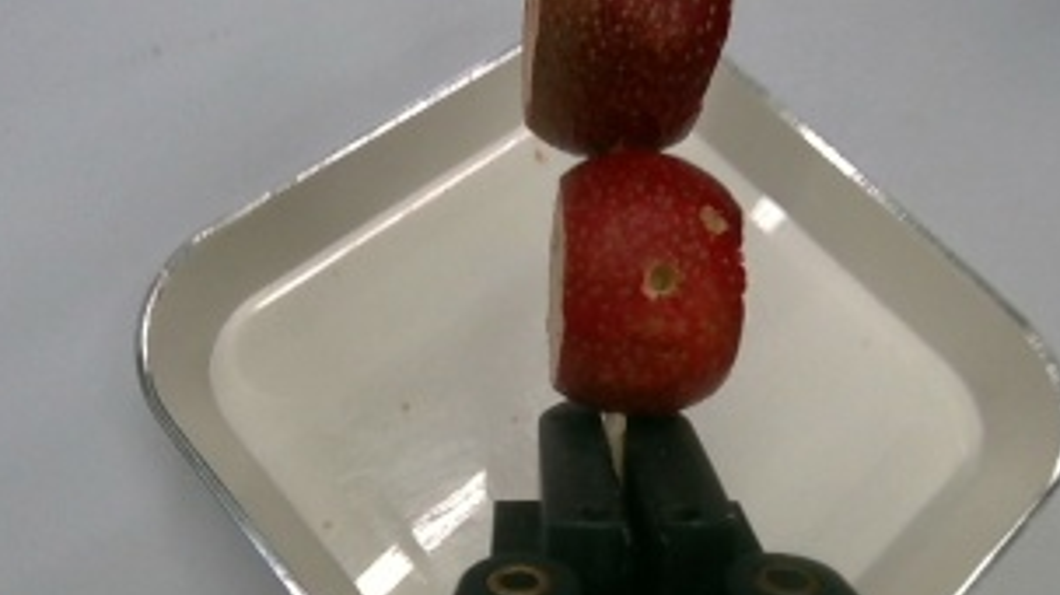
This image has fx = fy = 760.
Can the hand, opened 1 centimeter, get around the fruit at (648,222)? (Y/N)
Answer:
N
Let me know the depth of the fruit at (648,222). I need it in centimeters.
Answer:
The camera is 8.9 centimeters from the fruit at (648,222).
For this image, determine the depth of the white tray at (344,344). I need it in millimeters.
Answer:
Depth: 162 millimeters.
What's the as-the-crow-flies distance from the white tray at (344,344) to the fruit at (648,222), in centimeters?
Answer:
9.1 centimeters or so.
